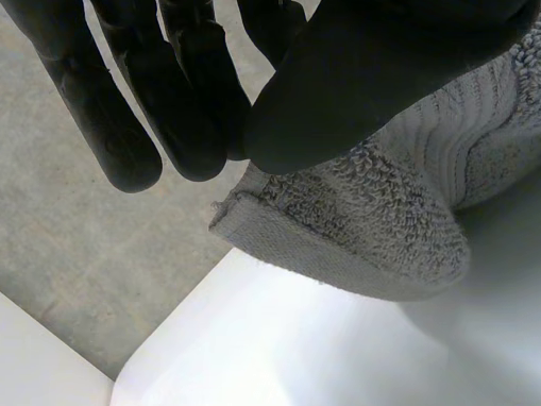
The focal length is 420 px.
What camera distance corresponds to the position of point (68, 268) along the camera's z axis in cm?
59.2

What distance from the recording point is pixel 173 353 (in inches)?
19.86

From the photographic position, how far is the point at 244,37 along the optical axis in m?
0.616

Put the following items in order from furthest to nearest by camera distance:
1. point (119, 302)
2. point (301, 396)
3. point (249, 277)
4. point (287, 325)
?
point (119, 302), point (249, 277), point (287, 325), point (301, 396)

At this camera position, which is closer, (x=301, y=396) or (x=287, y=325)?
(x=301, y=396)

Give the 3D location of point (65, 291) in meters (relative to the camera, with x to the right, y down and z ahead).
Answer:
(-0.299, 0.130, 0.594)

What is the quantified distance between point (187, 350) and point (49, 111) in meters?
0.376

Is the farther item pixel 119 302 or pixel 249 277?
pixel 119 302

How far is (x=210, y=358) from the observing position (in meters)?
0.418

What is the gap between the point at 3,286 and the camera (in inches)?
22.50

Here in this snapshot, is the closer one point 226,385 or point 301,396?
point 301,396

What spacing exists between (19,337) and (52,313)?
81mm

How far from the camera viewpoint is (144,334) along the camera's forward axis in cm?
62.9

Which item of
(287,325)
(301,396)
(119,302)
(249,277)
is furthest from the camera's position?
(119,302)

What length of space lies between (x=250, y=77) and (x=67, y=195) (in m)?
0.319

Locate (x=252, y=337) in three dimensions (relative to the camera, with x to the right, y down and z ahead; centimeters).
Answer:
(-1.7, 12.2, 38.3)

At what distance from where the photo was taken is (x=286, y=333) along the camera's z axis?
345 mm

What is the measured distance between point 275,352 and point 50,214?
1.350ft

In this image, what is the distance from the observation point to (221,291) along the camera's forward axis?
538 millimetres

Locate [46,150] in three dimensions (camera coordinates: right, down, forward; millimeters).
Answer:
(-316, -74, 566)

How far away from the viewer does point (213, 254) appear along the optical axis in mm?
642

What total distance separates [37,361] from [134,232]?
205 millimetres

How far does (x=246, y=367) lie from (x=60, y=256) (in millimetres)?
371
